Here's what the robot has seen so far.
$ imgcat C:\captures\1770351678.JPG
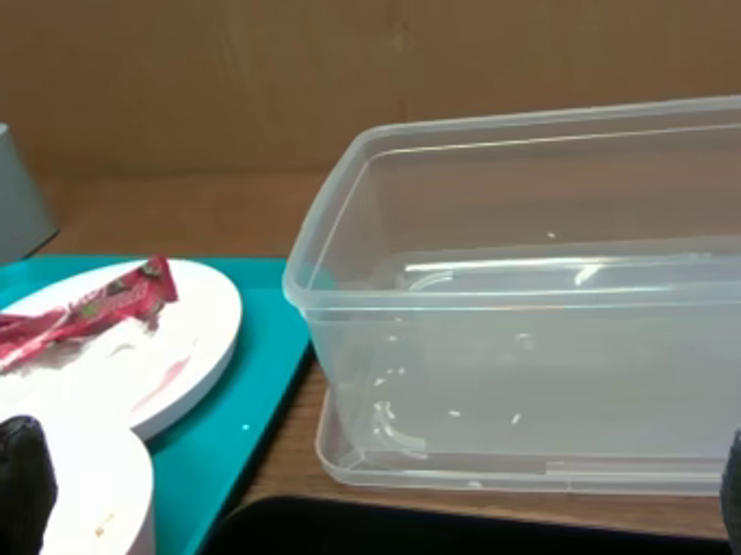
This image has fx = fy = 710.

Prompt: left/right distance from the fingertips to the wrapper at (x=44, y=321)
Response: 7 in to the left

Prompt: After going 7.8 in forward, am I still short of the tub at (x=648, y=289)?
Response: no

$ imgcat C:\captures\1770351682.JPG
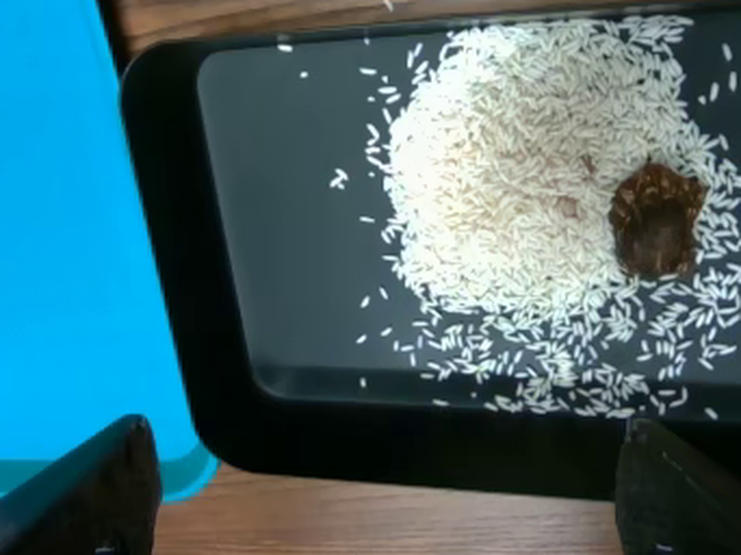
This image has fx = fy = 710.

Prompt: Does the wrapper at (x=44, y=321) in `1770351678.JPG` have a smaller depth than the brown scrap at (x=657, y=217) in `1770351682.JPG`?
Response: no

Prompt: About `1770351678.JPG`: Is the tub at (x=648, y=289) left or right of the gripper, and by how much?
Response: 4 in to the right

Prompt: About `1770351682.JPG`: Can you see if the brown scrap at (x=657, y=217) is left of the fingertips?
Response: no

